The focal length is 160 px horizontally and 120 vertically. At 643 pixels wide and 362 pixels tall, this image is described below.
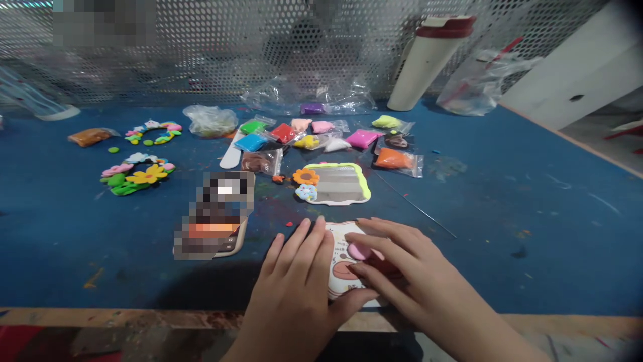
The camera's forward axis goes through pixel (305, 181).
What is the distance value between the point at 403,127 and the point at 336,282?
389mm

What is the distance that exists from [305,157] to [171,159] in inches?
10.35

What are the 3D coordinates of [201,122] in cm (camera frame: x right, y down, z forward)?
(-22.1, -16.6, 34.0)

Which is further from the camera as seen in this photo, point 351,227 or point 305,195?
point 305,195

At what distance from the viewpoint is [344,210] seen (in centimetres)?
22.8

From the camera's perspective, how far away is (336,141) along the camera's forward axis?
12.00 inches

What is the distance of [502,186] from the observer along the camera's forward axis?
0.25 metres

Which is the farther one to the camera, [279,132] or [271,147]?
[279,132]

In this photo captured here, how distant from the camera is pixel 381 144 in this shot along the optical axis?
0.980ft

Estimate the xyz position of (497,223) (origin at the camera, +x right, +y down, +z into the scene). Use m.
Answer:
(0.256, 0.074, 0.211)

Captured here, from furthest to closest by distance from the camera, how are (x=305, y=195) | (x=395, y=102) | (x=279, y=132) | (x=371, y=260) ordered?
(x=395, y=102) → (x=279, y=132) → (x=305, y=195) → (x=371, y=260)

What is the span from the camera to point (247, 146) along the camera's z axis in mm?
311

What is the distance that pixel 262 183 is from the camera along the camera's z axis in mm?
266

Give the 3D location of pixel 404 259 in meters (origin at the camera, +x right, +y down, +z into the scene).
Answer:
(0.086, 0.090, 0.138)

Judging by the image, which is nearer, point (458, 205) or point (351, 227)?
point (351, 227)

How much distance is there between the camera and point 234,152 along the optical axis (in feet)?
1.03

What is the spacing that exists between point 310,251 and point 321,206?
8.7 centimetres

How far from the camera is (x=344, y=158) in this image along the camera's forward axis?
302 millimetres

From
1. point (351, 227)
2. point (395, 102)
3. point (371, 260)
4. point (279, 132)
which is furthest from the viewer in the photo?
point (395, 102)

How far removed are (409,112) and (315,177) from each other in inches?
15.02

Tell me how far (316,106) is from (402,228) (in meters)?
0.41

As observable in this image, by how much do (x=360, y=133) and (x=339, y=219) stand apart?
0.24m

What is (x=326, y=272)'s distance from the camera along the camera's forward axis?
0.483 ft
